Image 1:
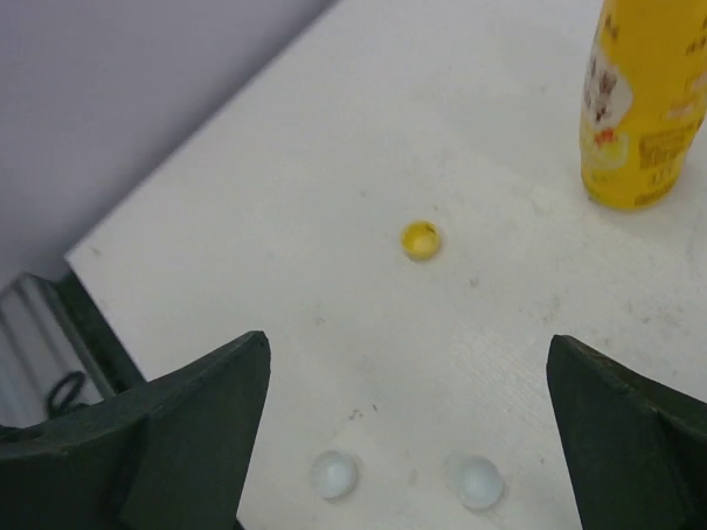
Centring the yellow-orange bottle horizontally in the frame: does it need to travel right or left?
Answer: left
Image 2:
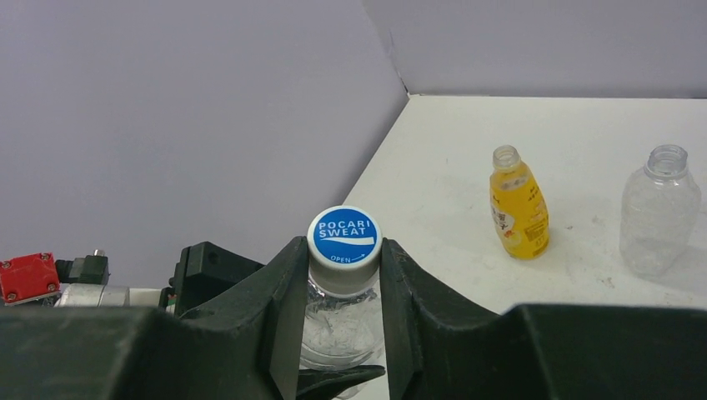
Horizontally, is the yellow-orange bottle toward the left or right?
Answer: right
